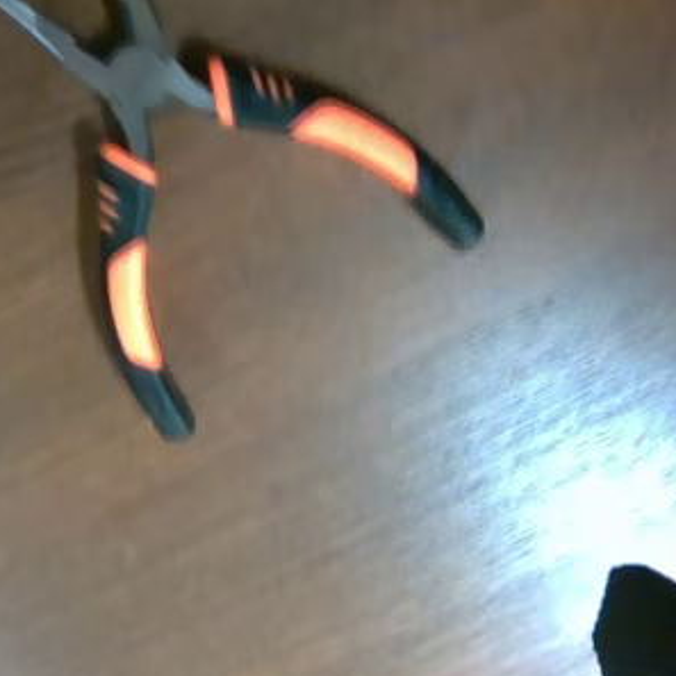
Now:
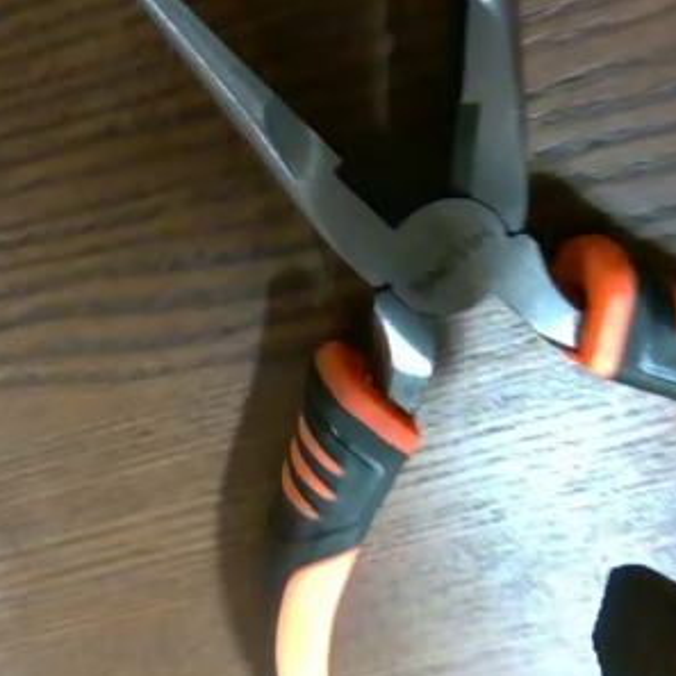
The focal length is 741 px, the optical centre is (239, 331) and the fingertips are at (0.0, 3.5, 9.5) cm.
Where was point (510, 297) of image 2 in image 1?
[173, 90]
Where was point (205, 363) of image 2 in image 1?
[51, 176]
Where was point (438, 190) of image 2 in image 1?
[122, 43]
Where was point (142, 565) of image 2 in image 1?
[47, 318]
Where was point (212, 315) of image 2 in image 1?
[49, 147]
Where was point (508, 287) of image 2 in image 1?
[171, 86]
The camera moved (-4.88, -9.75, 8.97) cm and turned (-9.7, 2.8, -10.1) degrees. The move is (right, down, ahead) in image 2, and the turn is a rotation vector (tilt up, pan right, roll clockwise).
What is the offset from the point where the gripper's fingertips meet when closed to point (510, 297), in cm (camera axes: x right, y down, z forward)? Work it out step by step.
In image 1: (173, 90)
Lens distortion: small
Corrected for the turn = (173, 90) rotated by (9.7, -2.8, 10.1) degrees = (189, -71)
Disparity in y = -71 - 297 = -368 px
Pixels from centre = -71 - 331 = -402 px
Depth = (focal length * move down - pixels from centre * move ahead) / disparity = (741 * (-9.75) - (-402) * 8.97) / (-368) = (-7224.75 - (-3605.94)) / (-368) = -3618.81 / (-368) = 9.8 cm
Right of the camera = (x - centre x) * depth / focal length = (510 - 239) * 9.8 / 741 = 3.6 cm
Down from the camera = (y - centre y) * depth / focal length = (297 - 331) * 9.8 / 741 = -0.4 cm
From the fingertips = (right, down, depth) - fingertips = (3.6, -0.4, 9.8) - (0.0, 3.5, 9.5) = (3.6, -3.9, 0.3) cm
Between the fingers? no
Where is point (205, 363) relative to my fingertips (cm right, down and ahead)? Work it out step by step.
In image 1: (51, 176)
Lens distortion: small
Corrected for the turn = (51, 176) rotated by (9.7, -2.8, 10.1) degrees = (44, -1)
Disparity in y = -1 - 363 = -364 px
Pixels from centre = -1 - 331 = -332 px
Depth = (focal length * move down - pixels from centre * move ahead) / disparity = (741 * (-9.75) - (-332) * 8.97) / (-364) = (-7224.75 - (-2978.04)) / (-364) = -4246.71 / (-364) = 11.7 cm
Right of the camera = (x - centre x) * depth / focal length = (205 - 239) * 11.7 / 741 = -0.5 cm
Down from the camera = (y - centre y) * depth / focal length = (363 - 331) * 11.7 / 741 = 0.5 cm
From the fingertips = (right, down, depth) - fingertips = (-0.5, 0.5, 11.7) - (0.0, 3.5, 9.5) = (-0.5, -3.0, 2.2) cm
Between the fingers? no
